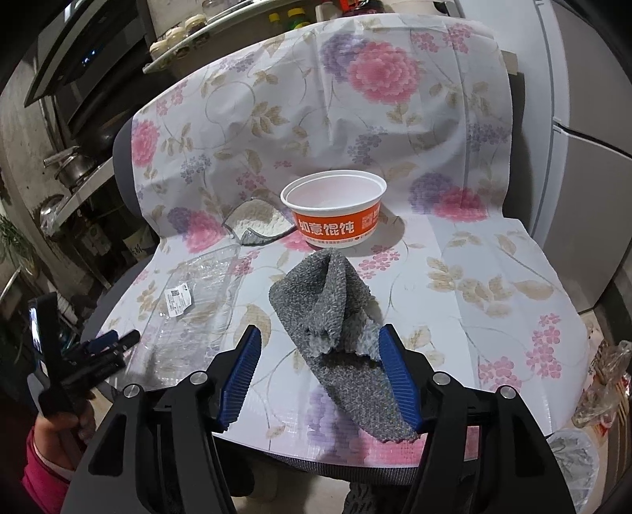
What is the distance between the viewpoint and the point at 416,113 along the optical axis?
284 mm

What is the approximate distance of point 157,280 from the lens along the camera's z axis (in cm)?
41.6

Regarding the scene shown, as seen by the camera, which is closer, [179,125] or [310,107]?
[310,107]

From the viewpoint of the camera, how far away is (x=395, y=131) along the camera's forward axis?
30.9cm

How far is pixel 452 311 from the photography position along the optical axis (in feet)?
0.709

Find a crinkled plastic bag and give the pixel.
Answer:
(604, 379)

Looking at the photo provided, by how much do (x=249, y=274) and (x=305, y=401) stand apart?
0.652 ft

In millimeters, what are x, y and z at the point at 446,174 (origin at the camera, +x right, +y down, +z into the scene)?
(206, -152, 330)

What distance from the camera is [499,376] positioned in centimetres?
15.1

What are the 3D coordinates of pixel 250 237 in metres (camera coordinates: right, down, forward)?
(-0.116, -0.055, 0.401)

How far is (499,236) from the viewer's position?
0.271m

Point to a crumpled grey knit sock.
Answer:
(328, 300)

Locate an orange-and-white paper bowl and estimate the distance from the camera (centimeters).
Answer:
(335, 213), 27.6 centimeters

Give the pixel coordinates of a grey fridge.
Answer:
(585, 197)

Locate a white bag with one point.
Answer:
(573, 463)

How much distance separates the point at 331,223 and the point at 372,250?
72 millimetres

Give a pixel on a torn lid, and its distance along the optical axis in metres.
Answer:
(256, 225), 0.444 metres

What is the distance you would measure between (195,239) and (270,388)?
40.4 cm

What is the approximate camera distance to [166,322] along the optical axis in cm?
30.0

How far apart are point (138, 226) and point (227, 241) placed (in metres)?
1.165

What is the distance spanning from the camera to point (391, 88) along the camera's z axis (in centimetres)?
27.4

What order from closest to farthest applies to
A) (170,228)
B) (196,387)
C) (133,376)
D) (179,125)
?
(196,387) < (133,376) < (179,125) < (170,228)

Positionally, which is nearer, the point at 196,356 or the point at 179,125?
the point at 196,356
